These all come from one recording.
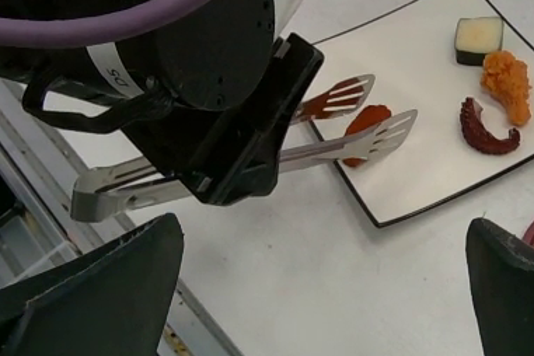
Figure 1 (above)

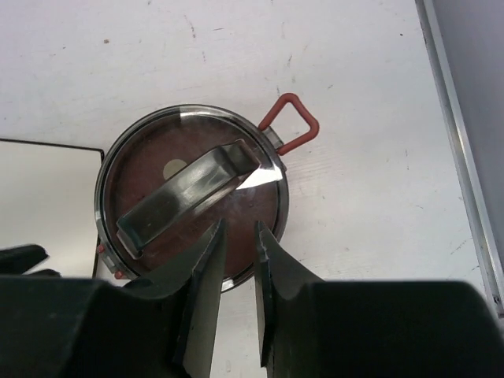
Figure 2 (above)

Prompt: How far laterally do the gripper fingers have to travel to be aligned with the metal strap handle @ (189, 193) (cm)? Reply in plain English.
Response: Approximately 3.3 cm to the left.

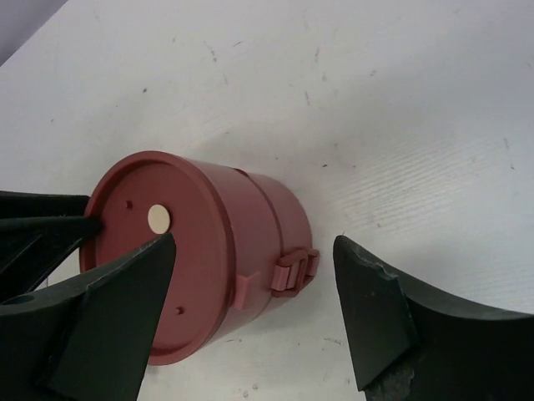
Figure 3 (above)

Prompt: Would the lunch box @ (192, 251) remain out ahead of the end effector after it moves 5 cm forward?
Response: Nope.

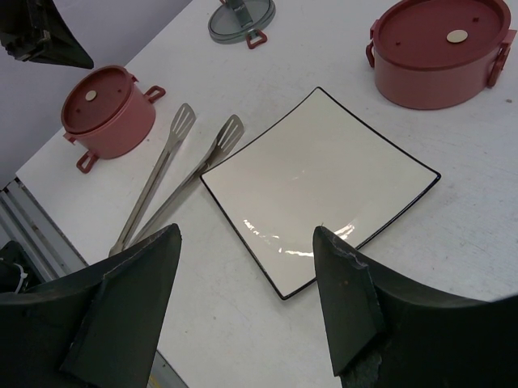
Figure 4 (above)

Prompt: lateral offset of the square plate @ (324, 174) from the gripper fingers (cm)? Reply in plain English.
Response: Approximately 8.5 cm to the right.

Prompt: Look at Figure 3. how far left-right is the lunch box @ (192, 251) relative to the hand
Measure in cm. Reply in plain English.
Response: 4.3 cm to the left, more or less.

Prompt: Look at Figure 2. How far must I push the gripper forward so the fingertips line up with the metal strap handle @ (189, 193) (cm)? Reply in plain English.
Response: The metal strap handle @ (189, 193): 3.9 cm.

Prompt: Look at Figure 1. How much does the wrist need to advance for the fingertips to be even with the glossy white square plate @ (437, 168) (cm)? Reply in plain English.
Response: Close to 20.5 cm.

